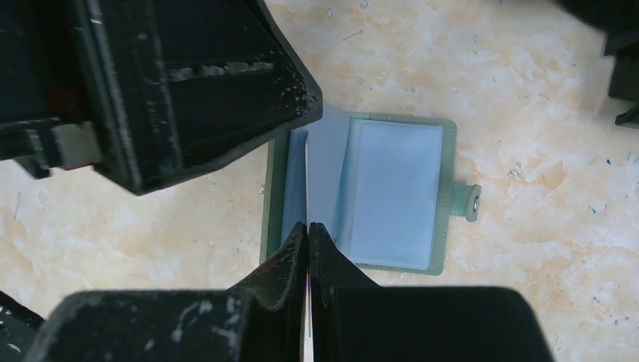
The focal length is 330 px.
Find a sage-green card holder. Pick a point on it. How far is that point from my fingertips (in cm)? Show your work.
Where the fingertips would meet: pixel (310, 228), depth ≈ 14.9 cm
Sage-green card holder: pixel (360, 167), depth ≈ 22.6 cm
Ahead = object depth − fingertip depth = 22.6 − 14.9 = 7.7 cm
Right of the fingertips ≈ 3.2 cm
Down from the fingertips ≈ -3.1 cm
Straight-line distance = √(ahead² + right² + down²) = √(7.7² + 3.2² + (-3.1)²) = 8.9 cm
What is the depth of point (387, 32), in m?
0.22
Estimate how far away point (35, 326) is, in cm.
23.6
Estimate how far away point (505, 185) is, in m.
0.22
